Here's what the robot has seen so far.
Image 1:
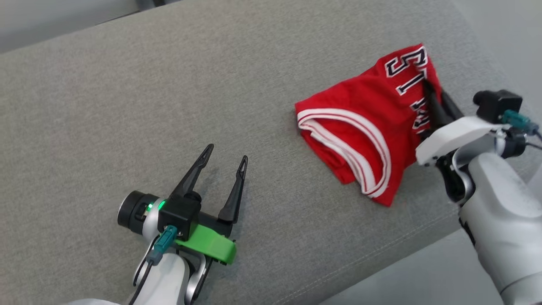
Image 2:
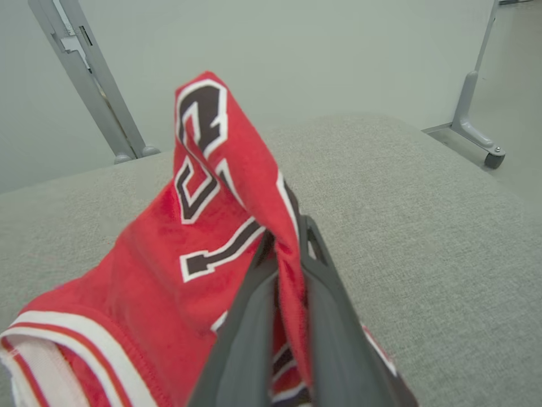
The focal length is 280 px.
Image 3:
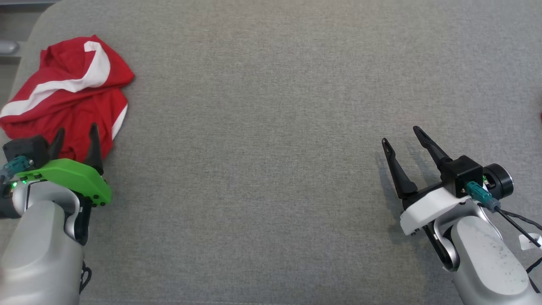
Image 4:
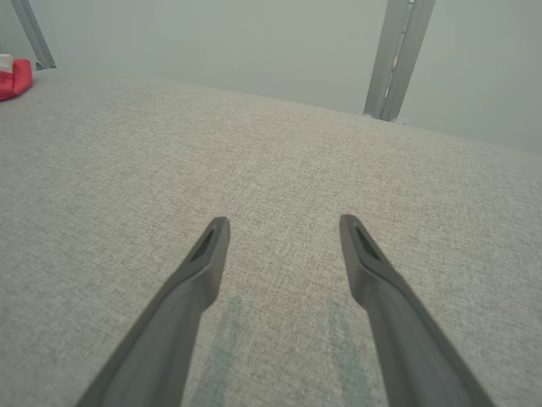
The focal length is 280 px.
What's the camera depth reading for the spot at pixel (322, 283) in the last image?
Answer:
~14.2 cm.
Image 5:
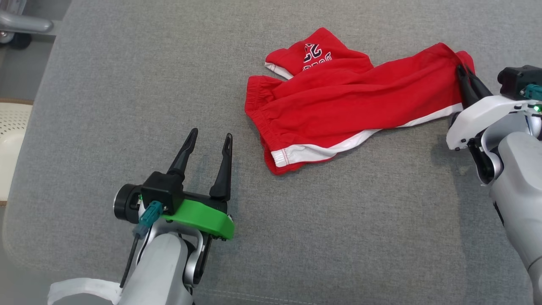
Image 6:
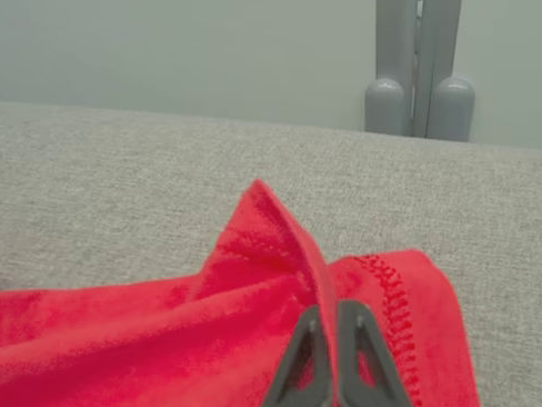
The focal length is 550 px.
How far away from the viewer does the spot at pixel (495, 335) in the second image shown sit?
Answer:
~16.3 cm.
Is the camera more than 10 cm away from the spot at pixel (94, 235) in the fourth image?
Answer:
Yep.
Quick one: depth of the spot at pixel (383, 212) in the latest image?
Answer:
~20.5 cm.
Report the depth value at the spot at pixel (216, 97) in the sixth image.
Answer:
~60.9 cm.
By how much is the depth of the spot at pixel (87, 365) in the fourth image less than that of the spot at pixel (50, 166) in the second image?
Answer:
52.8 cm.
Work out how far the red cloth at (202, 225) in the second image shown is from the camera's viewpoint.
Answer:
~11.6 cm.
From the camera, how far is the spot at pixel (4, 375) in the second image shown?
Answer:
~17.5 cm.
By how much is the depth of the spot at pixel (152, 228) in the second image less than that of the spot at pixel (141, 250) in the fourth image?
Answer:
3.1 cm.
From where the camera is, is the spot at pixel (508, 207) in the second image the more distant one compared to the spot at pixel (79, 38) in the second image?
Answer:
Nope.
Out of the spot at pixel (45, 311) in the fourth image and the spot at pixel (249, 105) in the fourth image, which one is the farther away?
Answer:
The spot at pixel (249, 105) in the fourth image.
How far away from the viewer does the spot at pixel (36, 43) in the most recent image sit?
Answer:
~62.9 cm.
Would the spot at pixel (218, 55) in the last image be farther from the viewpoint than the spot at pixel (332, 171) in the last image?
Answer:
Yep.
